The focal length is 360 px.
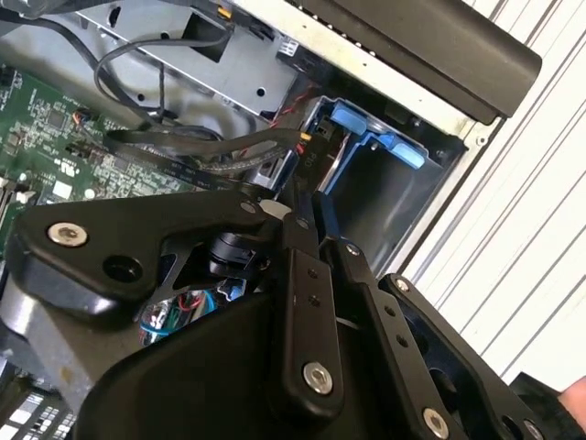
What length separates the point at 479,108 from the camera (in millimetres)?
154

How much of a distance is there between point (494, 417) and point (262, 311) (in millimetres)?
56

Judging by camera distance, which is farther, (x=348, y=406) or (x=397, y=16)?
(x=397, y=16)

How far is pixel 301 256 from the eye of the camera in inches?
3.98

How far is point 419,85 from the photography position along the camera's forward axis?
15.2 centimetres

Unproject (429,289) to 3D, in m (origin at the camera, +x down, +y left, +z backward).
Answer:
(0.071, -0.139, -0.363)

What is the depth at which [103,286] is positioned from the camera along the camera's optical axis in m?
0.07

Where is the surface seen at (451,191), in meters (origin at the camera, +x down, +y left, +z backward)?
(-0.012, -0.074, -0.166)

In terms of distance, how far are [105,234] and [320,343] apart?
0.05m

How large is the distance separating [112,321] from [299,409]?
0.124 feet

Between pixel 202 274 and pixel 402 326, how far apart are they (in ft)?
0.19

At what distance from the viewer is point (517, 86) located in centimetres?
15.2

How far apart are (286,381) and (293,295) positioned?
0.078ft

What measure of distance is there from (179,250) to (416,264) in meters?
0.30

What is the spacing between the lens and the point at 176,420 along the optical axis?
5.5cm

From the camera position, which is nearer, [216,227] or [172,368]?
[172,368]

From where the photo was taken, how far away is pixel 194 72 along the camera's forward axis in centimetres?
21.2

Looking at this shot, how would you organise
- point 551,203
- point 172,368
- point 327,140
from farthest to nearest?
point 551,203 → point 327,140 → point 172,368

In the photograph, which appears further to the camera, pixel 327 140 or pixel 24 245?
pixel 327 140

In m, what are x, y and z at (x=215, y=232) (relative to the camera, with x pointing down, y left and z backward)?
(0.004, 0.021, -0.102)

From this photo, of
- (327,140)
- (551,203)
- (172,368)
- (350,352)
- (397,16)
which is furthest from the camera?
(551,203)

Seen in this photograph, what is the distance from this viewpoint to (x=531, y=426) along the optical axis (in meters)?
0.08

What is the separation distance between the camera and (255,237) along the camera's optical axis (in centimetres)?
11.0
